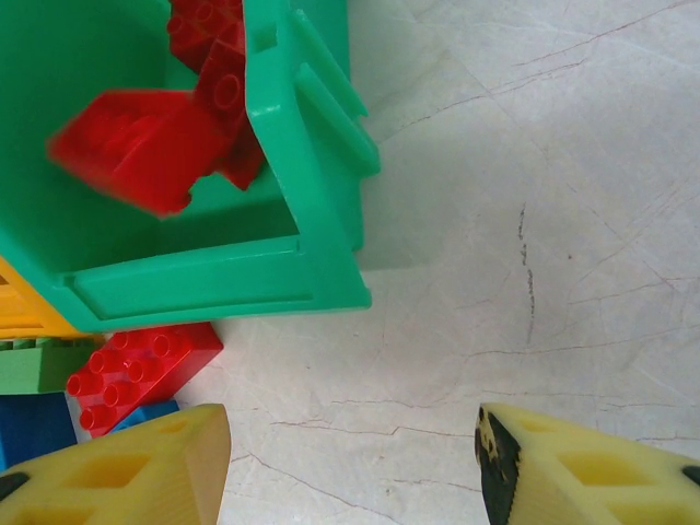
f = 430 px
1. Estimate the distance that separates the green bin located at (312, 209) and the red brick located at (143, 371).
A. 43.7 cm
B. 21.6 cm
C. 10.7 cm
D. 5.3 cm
C. 10.7 cm
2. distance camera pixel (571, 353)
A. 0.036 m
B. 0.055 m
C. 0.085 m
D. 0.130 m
D. 0.130 m
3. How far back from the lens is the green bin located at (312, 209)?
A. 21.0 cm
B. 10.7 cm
B. 10.7 cm
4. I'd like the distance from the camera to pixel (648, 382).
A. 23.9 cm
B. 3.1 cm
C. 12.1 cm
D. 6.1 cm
C. 12.1 cm
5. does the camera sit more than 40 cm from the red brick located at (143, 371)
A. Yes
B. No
B. No
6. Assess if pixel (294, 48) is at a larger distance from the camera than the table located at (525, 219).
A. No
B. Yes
A. No
